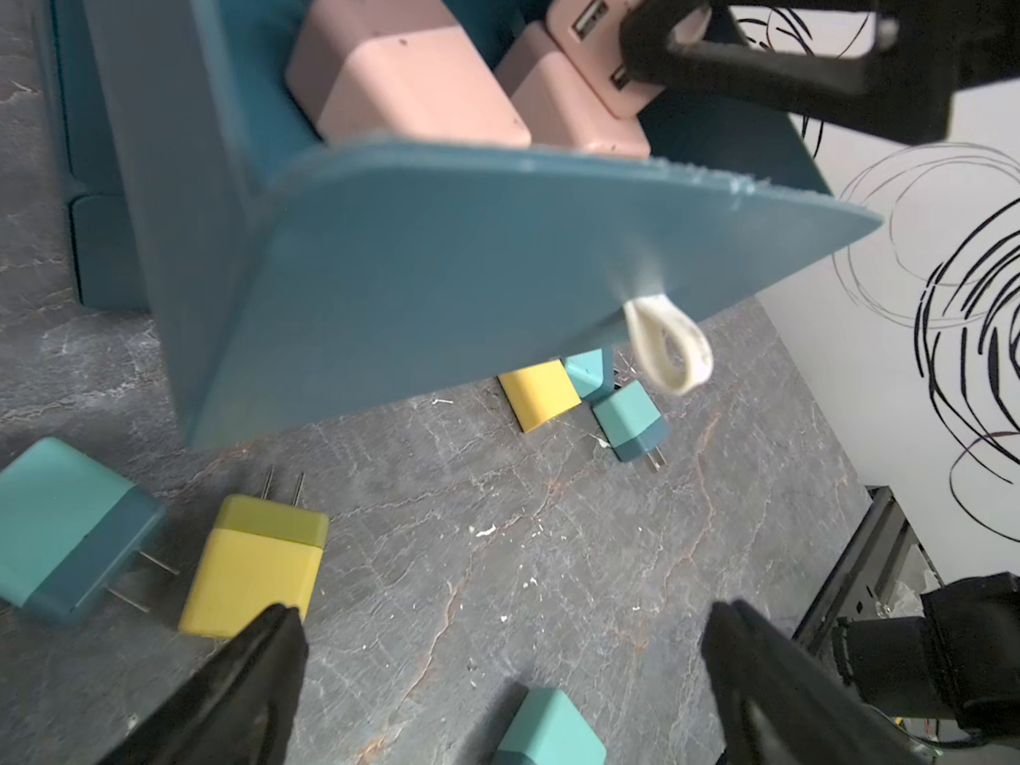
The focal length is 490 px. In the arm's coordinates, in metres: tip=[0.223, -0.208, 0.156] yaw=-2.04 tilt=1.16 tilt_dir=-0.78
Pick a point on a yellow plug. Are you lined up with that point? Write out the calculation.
Yellow plug: pixel (255, 569)
Going straight down, the gripper lands at: (289, 660)
Gap right in the picture ≈ -0.025 m
Gap up in the picture ≈ 0.025 m
Picture right, in the arm's axes = (cos(yaw), sin(yaw)) = (cos(-2.04), sin(-2.04)) = (-0.452, -0.892)
Picture up, in the arm's axes = (-sin(yaw), cos(yaw)) = (0.892, -0.452)
Move = gap right · picture right + gap up · picture up = -0.025 · (-0.452, -0.892) + 0.025 · (0.892, -0.452) = (0.034, 0.011) m
Goal = tip + move = (0.223, -0.208) + (0.034, 0.011) = (0.257, -0.197) m
Distance to move = √(0.034² + 0.011²) = 0.036 m
Lined up (within 0.02 m)? 0.036 ≥ 0.02, so no
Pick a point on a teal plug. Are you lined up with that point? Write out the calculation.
Teal plug: pixel (44, 532)
Going straight down, the gripper lands at: (289, 660)
Gap right in the picture ≈ -0.088 m
Gap up in the picture ≈ 0.028 m
Picture right, in the arm's axes = (cos(yaw), sin(yaw)) = (cos(-2.04), sin(-2.04)) = (-0.452, -0.892)
Picture up, in the arm's axes = (-sin(yaw), cos(yaw)) = (0.892, -0.452)
Move = gap right · picture right + gap up · picture up = -0.088 · (-0.452, -0.892) + 0.028 · (0.892, -0.452) = (0.065, 0.066) m
Goal = tip + move = (0.223, -0.208) + (0.065, 0.066) = (0.288, -0.142) m
Distance to move = √(0.065² + 0.066²) = 0.093 m
Lined up (within 0.02 m)? 0.093 ≥ 0.02, so no
